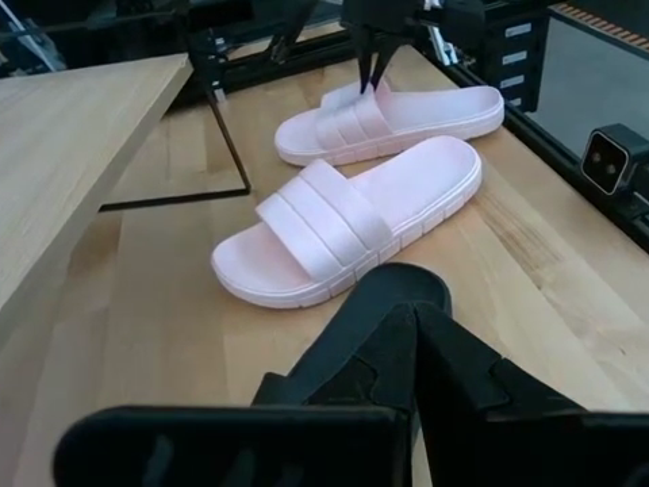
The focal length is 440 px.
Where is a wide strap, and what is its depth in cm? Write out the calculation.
Location: (329, 225)
Opposite edges: (289, 251), (358, 193)
Apparent size = √((358 − 289)² + (251 − 193)²) = 90 px
Actual size ≈ 6.9 cm
Depth = focal length × actual size ÷ apparent size = 440 × 6.9 ÷ 90 = 33.7 cm
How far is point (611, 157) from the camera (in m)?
0.359
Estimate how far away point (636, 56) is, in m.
2.116
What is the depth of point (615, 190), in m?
0.367
